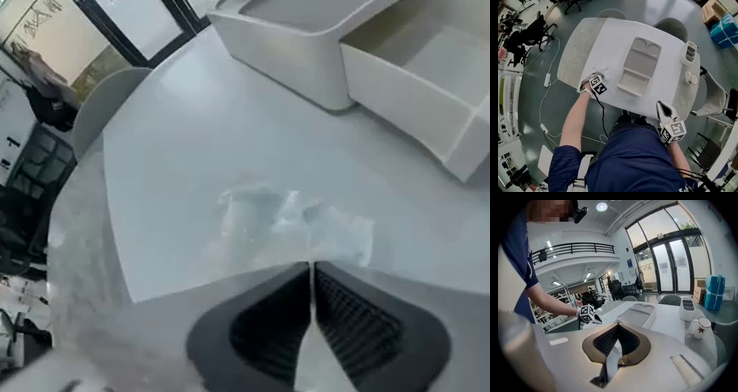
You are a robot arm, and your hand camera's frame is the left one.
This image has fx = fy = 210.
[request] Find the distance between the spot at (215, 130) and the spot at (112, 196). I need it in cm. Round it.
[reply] Roughly 19 cm in a straight line.
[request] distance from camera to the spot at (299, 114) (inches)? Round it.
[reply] It's 7 in away.
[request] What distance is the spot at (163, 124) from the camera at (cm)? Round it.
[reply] Approximately 30 cm.
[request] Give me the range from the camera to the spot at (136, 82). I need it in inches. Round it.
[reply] Roughly 17 in from the viewpoint.
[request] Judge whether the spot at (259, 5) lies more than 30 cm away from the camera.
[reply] no
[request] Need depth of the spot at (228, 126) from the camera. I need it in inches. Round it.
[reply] That's 9 in.
